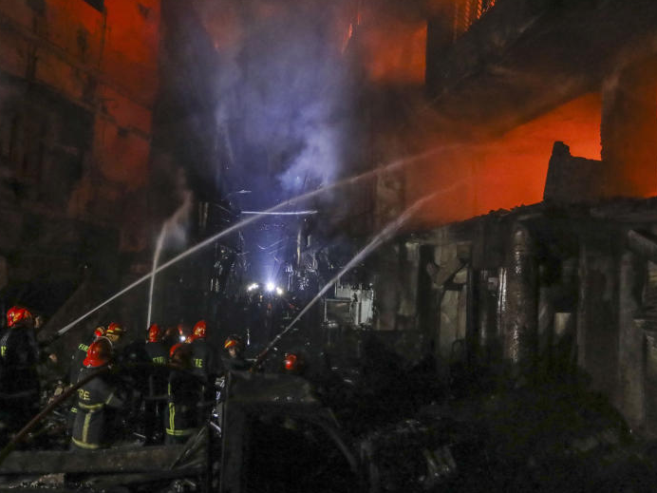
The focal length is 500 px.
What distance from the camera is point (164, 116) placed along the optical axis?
1899 centimetres

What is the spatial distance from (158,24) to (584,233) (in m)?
16.7

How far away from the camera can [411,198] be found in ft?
47.7

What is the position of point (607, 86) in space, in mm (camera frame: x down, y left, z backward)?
(-2587, -4491, -8156)

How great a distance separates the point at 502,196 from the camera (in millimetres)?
13679

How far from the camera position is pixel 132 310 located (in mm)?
16189

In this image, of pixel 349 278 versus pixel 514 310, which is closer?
pixel 514 310

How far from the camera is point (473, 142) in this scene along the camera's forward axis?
13755 millimetres

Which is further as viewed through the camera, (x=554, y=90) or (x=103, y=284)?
(x=103, y=284)

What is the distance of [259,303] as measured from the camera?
68.3 feet

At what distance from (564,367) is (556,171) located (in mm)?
2875

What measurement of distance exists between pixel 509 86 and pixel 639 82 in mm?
2625

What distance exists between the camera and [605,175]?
25.4ft

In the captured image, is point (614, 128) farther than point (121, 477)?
Yes

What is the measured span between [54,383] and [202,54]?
17877mm

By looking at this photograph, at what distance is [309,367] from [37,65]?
10665mm

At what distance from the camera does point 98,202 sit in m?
15.4

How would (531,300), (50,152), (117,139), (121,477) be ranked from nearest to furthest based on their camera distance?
(121,477) → (531,300) → (50,152) → (117,139)

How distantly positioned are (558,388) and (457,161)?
823 cm

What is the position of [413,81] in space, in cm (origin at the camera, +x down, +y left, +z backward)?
(-497, -254, -1487)

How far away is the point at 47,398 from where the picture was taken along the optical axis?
9973mm

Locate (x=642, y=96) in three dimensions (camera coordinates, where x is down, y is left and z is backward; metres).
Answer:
(-2.31, -4.81, -7.78)

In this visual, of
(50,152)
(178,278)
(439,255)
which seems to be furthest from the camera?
(178,278)
